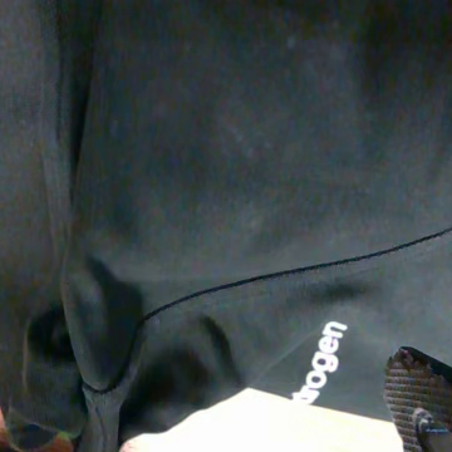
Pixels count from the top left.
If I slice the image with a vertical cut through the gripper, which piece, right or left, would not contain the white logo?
Left
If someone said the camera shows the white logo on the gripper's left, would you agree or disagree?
Disagree
